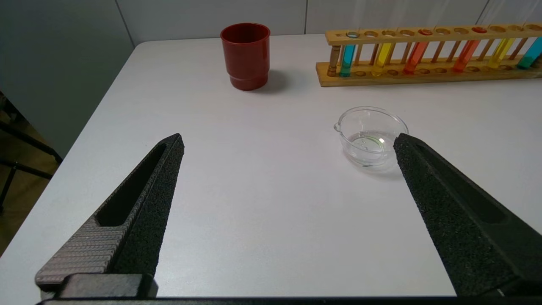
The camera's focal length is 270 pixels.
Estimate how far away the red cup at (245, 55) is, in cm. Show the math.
Physical size ≈ 11.7 cm
Endpoints: (245, 23), (245, 90)
Apparent size = 90 - 23 = 67 px
Depth = focal length · physical size / apparent size = 270 · 11.7 / 67 = 47.1 cm
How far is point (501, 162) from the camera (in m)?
0.360
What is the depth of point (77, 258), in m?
0.066
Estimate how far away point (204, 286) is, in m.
0.266
